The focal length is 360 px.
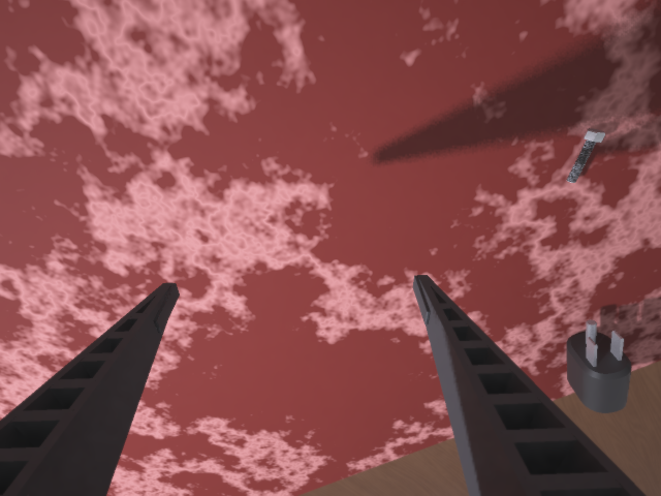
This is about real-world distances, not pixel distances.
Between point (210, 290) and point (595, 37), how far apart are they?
19.4cm

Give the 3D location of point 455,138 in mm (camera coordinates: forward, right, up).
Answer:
(147, 51, 45)

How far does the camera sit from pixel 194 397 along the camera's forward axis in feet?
0.779

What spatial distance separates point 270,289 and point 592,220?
16.1cm

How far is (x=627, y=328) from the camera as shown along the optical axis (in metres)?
0.215

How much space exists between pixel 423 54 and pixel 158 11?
0.301 feet

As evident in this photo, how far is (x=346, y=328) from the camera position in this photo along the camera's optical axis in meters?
0.206

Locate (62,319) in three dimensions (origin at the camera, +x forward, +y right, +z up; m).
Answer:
(0.195, -0.145, -0.039)

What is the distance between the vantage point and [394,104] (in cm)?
13.9

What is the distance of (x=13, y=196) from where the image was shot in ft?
0.507

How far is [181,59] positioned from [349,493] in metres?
2.007

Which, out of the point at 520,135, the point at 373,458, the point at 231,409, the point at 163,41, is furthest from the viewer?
the point at 373,458

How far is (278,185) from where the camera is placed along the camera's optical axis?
156 millimetres

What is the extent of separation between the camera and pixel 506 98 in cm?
13.9

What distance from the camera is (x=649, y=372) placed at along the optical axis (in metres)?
1.262

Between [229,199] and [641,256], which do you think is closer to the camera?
[229,199]
